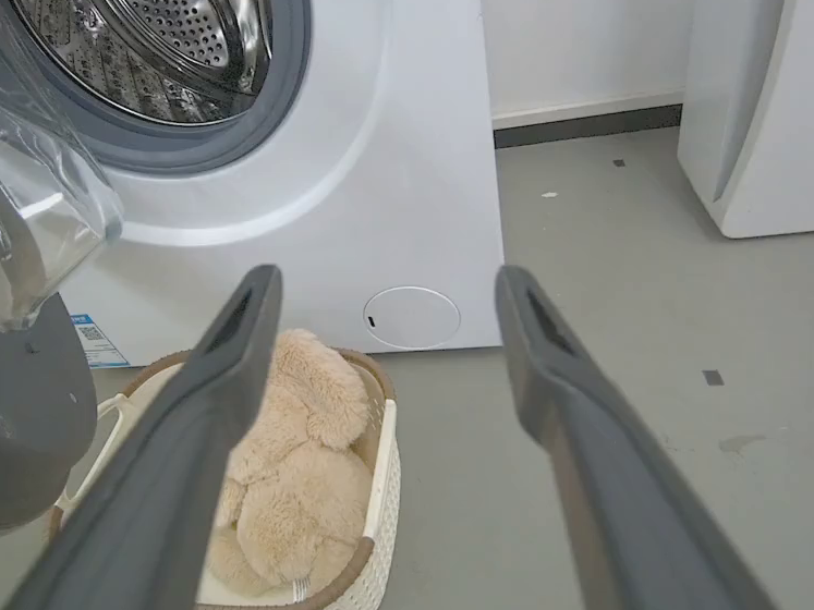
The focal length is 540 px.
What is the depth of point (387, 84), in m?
0.450
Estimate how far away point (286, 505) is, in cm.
46.9
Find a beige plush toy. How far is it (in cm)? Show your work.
Location: (295, 491)
Opposite edges: (274, 587), (328, 347)
Size in the image = √((328 − 274)² + (587 − 347)²) = 246 px
Real size ≈ 21.4 cm
Depth = focal length × real size / size in the image = 540 × 21.4 / 246 = 47.0 cm
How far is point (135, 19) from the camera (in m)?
0.800
